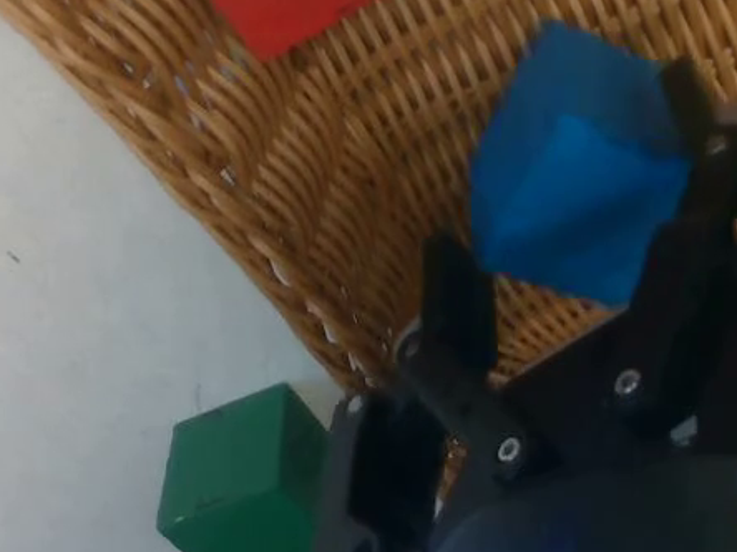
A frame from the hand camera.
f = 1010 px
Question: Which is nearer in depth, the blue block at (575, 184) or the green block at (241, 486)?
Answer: the blue block

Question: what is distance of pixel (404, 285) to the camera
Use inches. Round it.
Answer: about 12 inches

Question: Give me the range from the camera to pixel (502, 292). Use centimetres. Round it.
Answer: about 34 centimetres

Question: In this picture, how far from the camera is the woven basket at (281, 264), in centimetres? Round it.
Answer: about 27 centimetres

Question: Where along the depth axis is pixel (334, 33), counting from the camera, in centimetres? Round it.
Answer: about 28 centimetres

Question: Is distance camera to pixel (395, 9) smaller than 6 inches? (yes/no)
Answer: no

